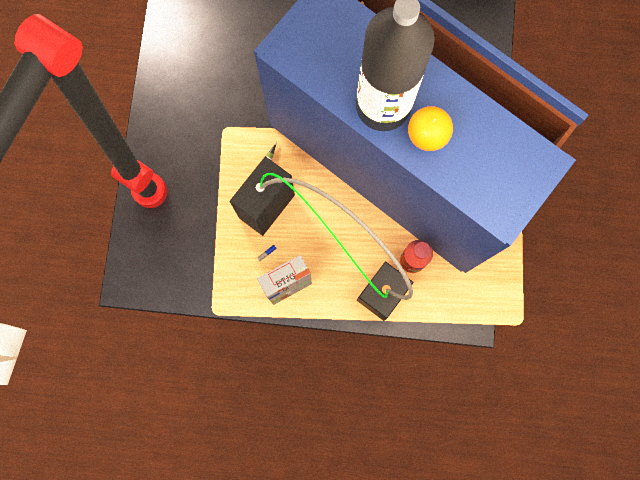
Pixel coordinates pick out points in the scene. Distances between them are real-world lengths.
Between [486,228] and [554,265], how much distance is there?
1280mm

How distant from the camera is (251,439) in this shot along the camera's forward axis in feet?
7.088

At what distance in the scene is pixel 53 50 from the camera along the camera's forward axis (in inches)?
32.09

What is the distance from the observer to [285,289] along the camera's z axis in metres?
1.260

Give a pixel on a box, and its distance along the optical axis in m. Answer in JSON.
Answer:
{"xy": [285, 280], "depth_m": 1.228}

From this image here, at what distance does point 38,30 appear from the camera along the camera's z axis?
2.688 ft

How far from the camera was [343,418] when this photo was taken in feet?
7.122

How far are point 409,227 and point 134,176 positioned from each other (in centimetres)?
53.7

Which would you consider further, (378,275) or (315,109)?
(378,275)

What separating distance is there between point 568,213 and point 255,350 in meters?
1.108

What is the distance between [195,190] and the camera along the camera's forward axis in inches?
56.78

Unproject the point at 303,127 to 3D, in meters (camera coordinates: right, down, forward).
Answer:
(-0.031, -0.209, 1.300)

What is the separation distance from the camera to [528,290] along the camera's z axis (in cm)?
223.9

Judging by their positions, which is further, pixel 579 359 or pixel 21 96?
pixel 579 359

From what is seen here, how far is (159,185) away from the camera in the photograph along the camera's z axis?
1408mm

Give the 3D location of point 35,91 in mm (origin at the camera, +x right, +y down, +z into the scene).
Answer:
(-342, -179, 840)

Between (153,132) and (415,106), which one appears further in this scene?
(153,132)

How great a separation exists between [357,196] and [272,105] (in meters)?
0.263
